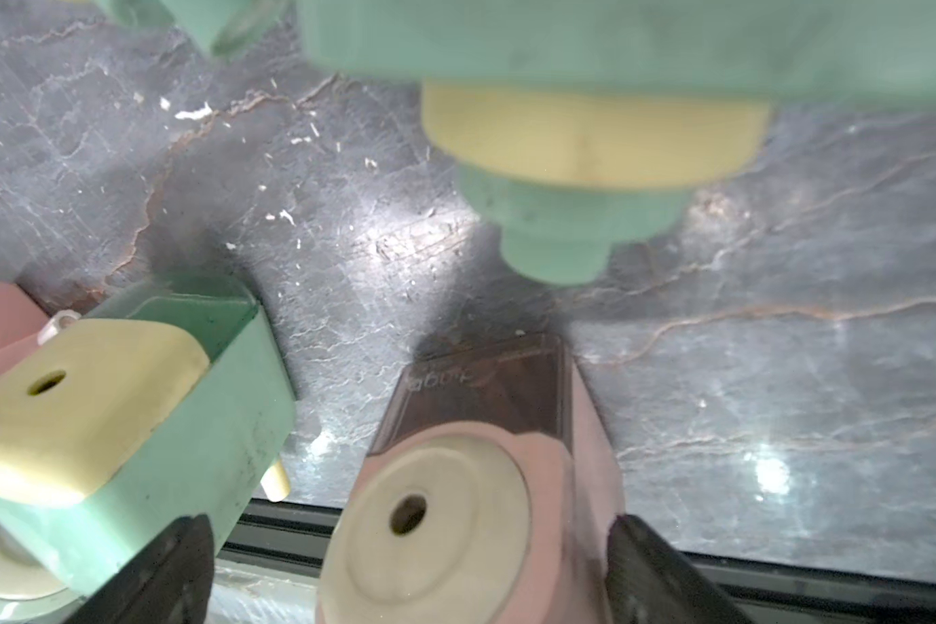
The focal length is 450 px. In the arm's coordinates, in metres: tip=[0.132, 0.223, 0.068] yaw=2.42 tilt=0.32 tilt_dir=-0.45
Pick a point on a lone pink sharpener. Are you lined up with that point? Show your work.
Lone pink sharpener: pixel (446, 544)
Where the gripper would land: (410, 538)
Offset right in the image ≈ 0.008 m
Offset up in the image ≈ 0.007 m
Image right, in the arm's axes = (cos(yaw), sin(yaw)) = (cos(2.42), sin(2.42)) = (-0.751, 0.661)
Image up, in the arm's axes = (-sin(yaw), cos(yaw)) = (-0.661, -0.751)
Move = offset right · image right + offset up · image up = 0.008 · (-0.751, 0.661) + 0.007 · (-0.661, -0.751) = (-0.011, 0.000) m
New position = tip + move = (0.132, 0.223) + (-0.011, 0.000) = (0.121, 0.223) m
Distance to move = √((-0.011)² + 0.000²) = 0.011 m
Lined up (within 0.02 m)? 0.011 < 0.02, so yes
